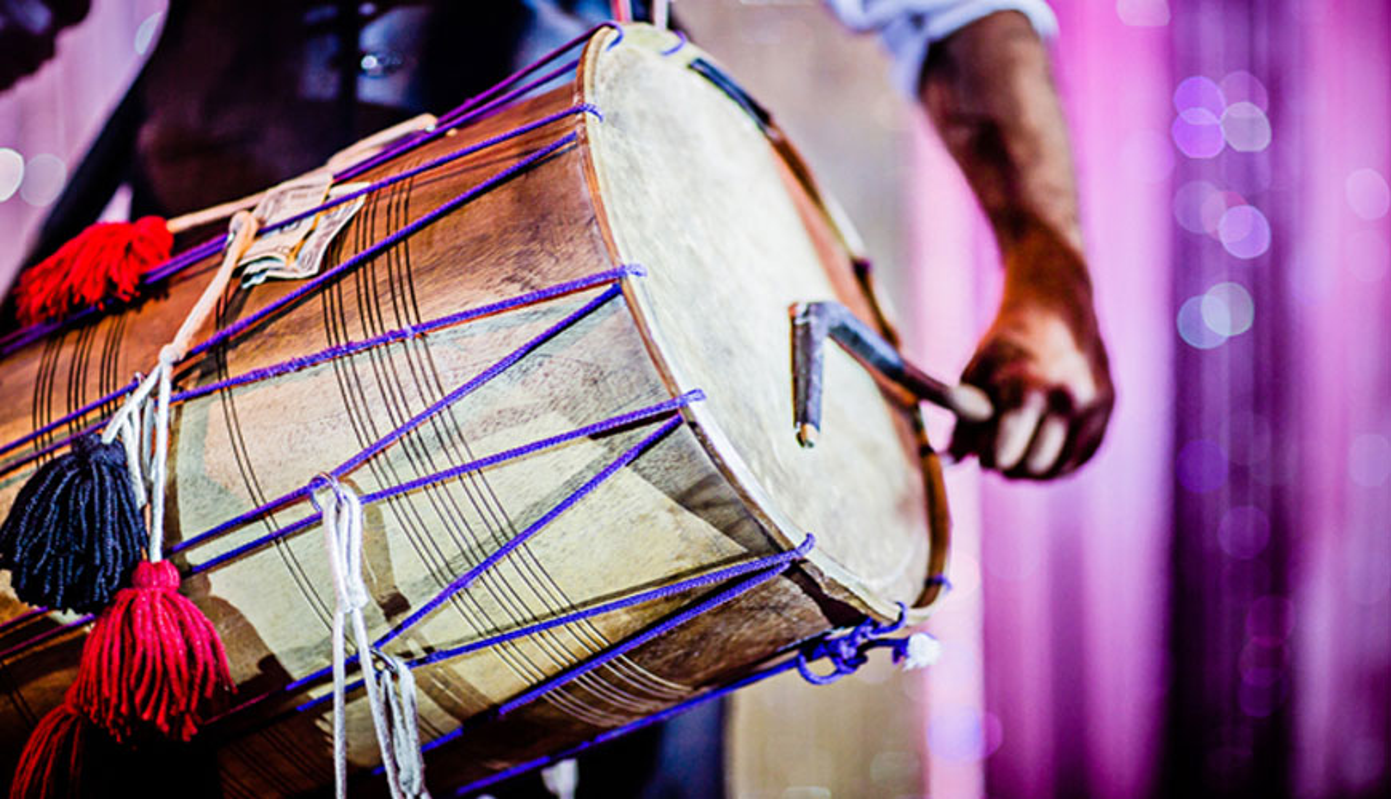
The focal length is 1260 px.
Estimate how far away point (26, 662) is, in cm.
71.4
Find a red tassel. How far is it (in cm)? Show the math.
Pixel: (151, 660)
Opposite edges: (139, 734), (167, 561)
Apparent span = √((167 - 139)² + (734 - 561)²) = 175 px
True span ≈ 8.6 cm
Depth = focal length · true span / apparent span = 1260 · 8.6 / 175 = 61.9 cm
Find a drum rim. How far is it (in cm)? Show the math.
Pixel: (675, 384)
Opposite edges: (584, 53), (881, 619)
Apparent span = √((881 - 584)² + (619 - 53)²) = 639 px
True span ≈ 30.5 cm
Depth = focal length · true span / apparent span = 1260 · 30.5 / 639 = 60.1 cm
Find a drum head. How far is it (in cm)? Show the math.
Pixel: (744, 310)
Opposite edges: (609, 32), (892, 612)
Apparent span = √((892 - 609)² + (612 - 32)²) = 645 px
True span ≈ 36.1 cm
Depth = focal length · true span / apparent span = 1260 · 36.1 / 645 = 70.5 cm
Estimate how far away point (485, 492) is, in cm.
62.4
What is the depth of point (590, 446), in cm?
60.8
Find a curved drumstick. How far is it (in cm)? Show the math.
Pixel: (870, 357)
Opposite edges: (792, 347), (993, 409)
Apparent span = √((993 - 792)² + (409 - 347)²) = 210 px
True span ≈ 12.6 cm
Depth = focal length · true span / apparent span = 1260 · 12.6 / 210 = 75.6 cm
